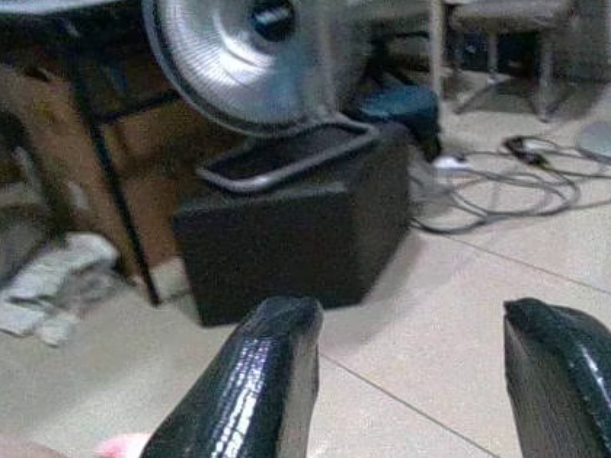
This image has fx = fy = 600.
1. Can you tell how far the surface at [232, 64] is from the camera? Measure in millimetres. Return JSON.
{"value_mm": 1114}
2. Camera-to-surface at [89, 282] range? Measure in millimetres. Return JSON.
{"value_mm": 1398}
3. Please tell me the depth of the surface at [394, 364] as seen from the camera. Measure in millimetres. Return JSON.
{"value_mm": 1096}
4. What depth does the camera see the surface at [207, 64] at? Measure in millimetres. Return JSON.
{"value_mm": 1097}
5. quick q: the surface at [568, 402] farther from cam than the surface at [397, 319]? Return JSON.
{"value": false}
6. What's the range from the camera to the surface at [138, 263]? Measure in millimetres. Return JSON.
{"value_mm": 1321}
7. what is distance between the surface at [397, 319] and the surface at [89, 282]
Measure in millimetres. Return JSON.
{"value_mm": 710}
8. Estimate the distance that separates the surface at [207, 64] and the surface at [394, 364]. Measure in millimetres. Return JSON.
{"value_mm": 646}
